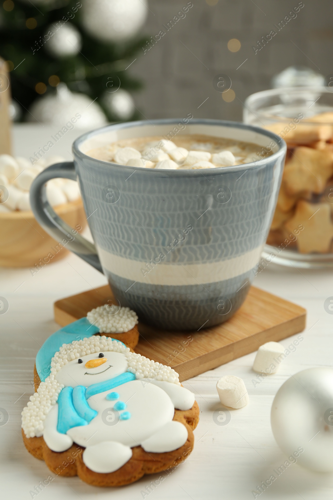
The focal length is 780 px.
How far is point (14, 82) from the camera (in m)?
0.879
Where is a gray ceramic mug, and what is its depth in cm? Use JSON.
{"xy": [170, 223], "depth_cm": 36.5}
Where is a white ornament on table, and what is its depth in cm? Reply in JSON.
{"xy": [67, 110], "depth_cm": 79.6}
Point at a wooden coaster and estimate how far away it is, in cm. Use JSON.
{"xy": [204, 341], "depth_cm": 39.2}
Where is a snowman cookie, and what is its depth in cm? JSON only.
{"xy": [106, 409], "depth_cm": 32.4}
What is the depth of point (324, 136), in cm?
44.9
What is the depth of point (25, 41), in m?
0.862
